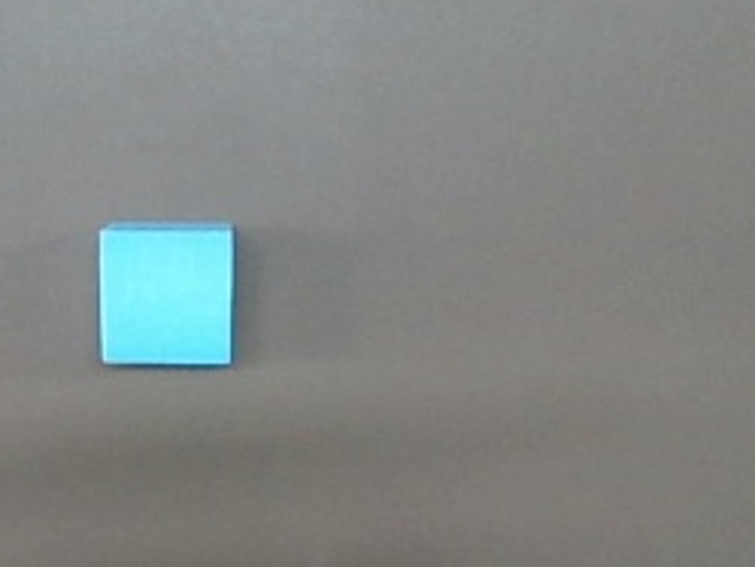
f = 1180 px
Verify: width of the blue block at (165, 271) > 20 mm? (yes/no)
yes
